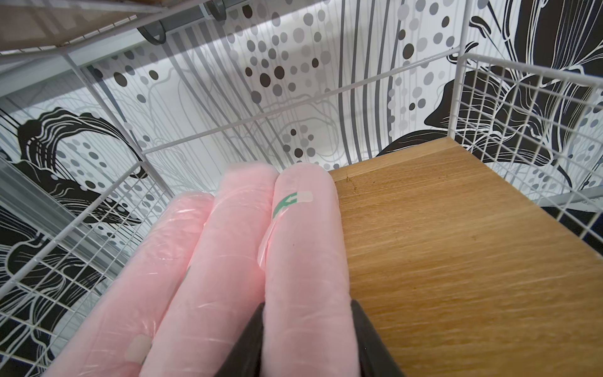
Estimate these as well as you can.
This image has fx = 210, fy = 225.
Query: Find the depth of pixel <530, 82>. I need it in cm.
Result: 29.2
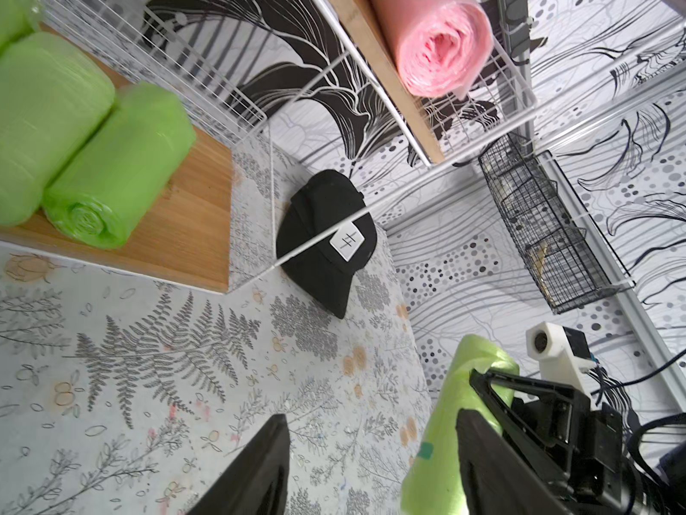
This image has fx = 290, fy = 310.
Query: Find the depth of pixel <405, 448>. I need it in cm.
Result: 49.3
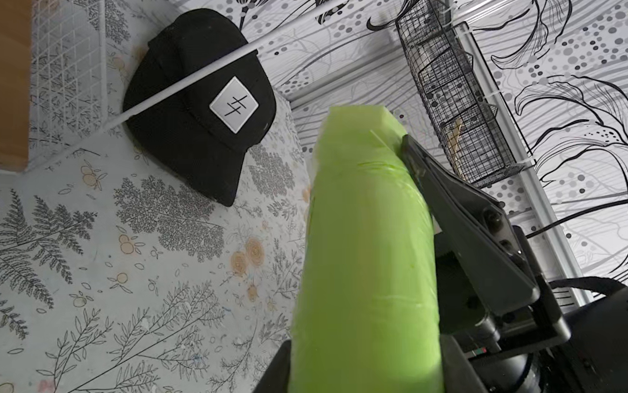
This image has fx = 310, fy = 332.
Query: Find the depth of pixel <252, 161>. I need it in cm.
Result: 53.6
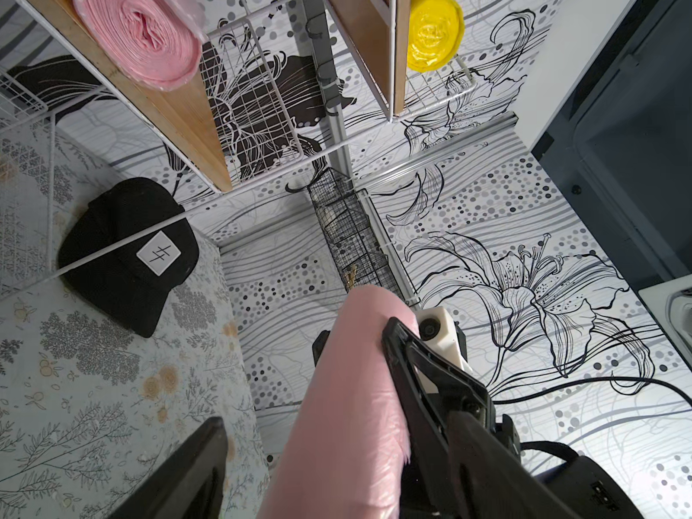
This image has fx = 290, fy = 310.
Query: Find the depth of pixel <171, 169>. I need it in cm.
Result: 57.6
